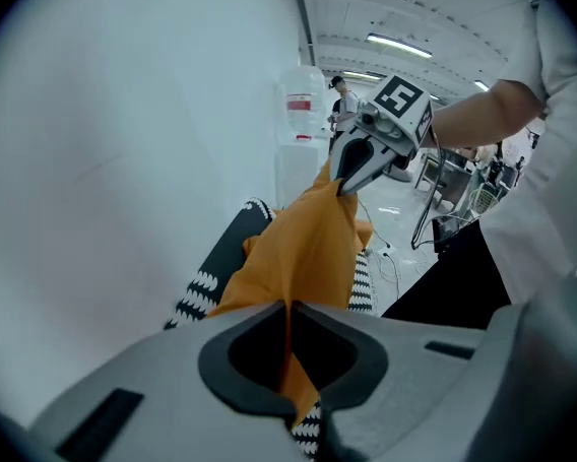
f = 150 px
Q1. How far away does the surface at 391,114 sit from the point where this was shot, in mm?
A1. 155 millimeters.

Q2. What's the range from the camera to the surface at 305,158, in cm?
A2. 102.4 centimeters.

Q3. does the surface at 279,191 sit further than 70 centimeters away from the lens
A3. Yes.

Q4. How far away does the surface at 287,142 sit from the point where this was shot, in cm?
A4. 102.5 centimeters.

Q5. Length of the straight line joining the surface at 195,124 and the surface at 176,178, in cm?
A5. 17.2 centimeters.

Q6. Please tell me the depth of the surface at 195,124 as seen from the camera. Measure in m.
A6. 0.340 meters.

